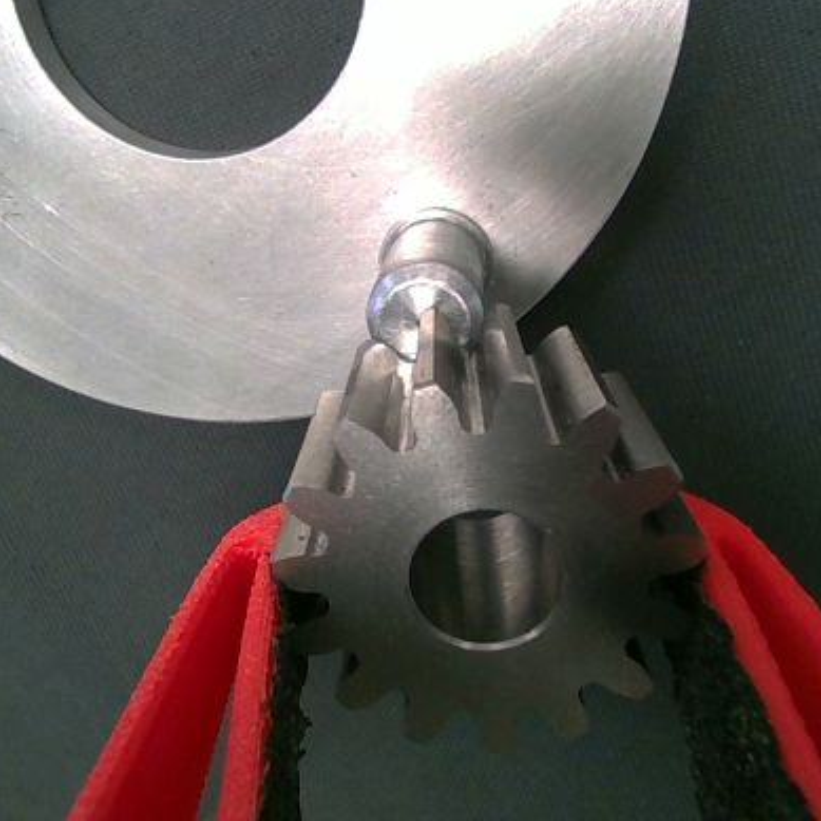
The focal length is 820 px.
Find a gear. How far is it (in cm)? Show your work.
Pixel: (528, 594)
Opposite edges: (418, 736), (567, 332)
Span in pixels = sqrt((567 - 418)^2 + (736 - 332)^2) = 431 px
Actual span ≈ 4.5 cm
Depth = focal length * actual span / span in pixels = 820 * 4.5 / 431 = 8.6 cm
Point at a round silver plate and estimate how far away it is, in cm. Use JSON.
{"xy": [191, 283], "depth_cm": 12.5}
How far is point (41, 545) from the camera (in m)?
0.153
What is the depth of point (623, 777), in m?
0.161
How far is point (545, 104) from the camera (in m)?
0.111
